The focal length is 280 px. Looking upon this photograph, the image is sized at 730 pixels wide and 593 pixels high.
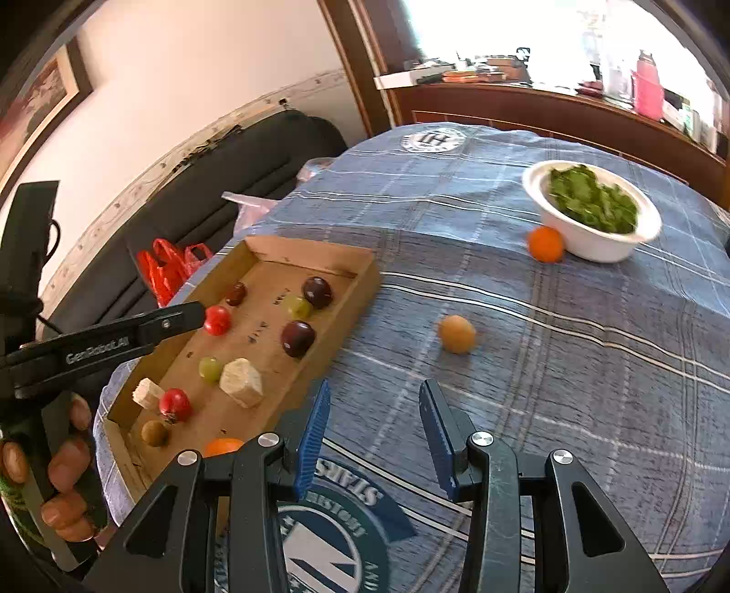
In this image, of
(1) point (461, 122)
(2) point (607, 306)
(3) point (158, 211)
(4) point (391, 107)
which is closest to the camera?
(2) point (607, 306)

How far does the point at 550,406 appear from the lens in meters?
0.146

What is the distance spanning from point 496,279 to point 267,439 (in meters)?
0.211

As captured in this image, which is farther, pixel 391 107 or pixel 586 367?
pixel 391 107

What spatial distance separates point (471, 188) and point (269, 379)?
1.057 feet

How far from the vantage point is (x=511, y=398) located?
0.160 metres

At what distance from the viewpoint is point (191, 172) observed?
0.892m

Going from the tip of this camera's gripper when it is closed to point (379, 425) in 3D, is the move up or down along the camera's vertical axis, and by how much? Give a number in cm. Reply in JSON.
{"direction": "down", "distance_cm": 3.7}

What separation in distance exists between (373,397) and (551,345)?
0.133 metres

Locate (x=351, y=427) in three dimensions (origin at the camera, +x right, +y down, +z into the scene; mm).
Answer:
(-14, 77, 179)

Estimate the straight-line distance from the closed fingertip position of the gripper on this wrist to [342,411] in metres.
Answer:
0.070

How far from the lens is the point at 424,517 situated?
0.129 m

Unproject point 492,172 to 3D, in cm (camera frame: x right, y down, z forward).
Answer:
(17.3, -20.5, 34.3)

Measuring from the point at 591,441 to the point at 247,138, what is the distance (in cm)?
134.2

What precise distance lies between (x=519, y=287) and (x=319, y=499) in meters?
0.219

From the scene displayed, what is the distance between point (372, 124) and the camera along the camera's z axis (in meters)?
1.181

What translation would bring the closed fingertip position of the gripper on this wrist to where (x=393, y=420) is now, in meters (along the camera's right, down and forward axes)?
(0.013, 0.034, 0.045)

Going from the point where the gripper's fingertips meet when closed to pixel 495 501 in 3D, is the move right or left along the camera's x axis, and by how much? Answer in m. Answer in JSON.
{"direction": "right", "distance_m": 0.028}

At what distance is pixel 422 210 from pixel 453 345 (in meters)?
0.196

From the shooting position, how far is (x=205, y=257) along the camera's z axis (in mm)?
790

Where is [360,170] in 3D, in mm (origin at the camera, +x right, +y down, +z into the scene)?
(-21, -246, 440)

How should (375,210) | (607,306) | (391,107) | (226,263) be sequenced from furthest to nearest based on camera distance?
(391,107) → (375,210) → (226,263) → (607,306)

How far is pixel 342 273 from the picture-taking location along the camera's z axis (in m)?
0.273

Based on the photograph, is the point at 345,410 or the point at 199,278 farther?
the point at 199,278

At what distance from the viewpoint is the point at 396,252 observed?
0.277 m

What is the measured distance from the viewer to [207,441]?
192 millimetres

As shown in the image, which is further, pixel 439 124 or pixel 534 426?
pixel 439 124
